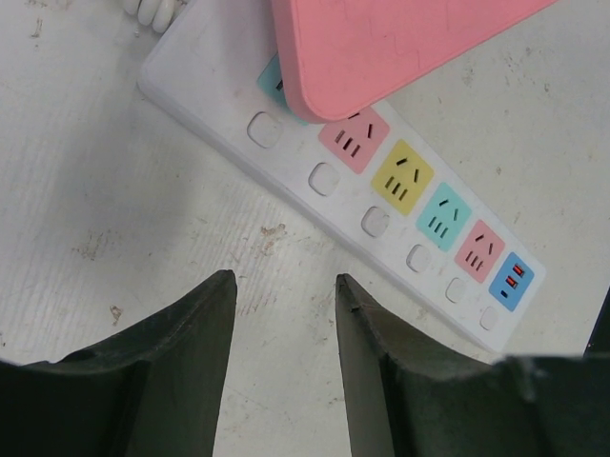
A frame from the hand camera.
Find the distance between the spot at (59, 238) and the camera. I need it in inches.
7.9 in

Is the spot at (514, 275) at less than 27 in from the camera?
yes

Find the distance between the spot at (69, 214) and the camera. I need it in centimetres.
20.2 cm

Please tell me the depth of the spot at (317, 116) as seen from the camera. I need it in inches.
6.8 in

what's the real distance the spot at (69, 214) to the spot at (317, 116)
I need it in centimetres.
13.2 cm

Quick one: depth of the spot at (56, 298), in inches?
8.1 in

